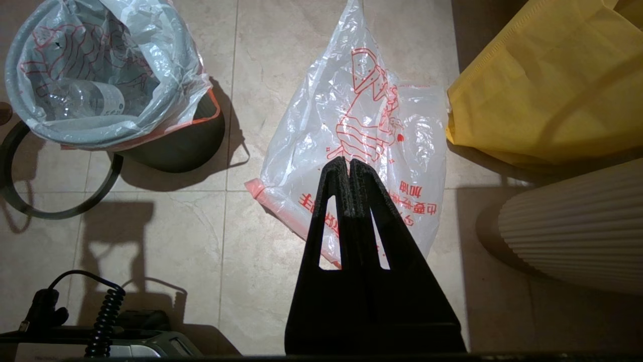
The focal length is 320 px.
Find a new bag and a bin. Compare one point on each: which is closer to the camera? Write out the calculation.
New bag: pixel (361, 146), depth ≈ 62.4 cm
Bin: pixel (176, 146), depth ≈ 55.4 cm
Compare the depths: 55.4 < 62.4
Closer: bin
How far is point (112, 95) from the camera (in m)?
0.54
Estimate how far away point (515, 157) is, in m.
0.60
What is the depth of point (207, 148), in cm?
64.6
